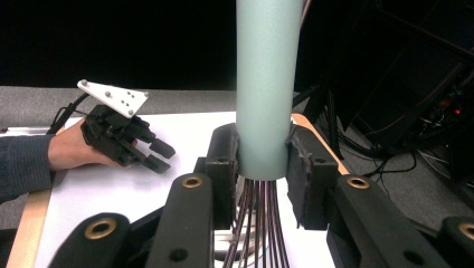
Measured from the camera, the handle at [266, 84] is 3 inches away.
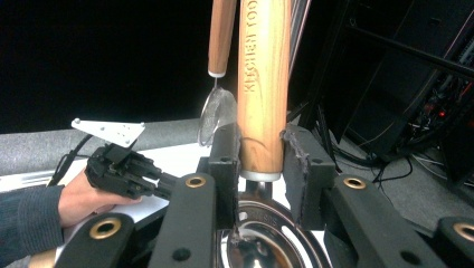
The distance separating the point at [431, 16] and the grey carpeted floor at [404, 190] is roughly 38 inches.
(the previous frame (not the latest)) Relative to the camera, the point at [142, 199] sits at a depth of 15 inches.
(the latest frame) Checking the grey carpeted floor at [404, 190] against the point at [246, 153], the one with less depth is the point at [246, 153].
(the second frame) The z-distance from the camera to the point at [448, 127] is 64 inches.
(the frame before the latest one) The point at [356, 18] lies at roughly 47 inches from the camera.
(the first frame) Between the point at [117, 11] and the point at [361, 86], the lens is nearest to the point at [117, 11].
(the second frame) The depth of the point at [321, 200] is 3 inches.
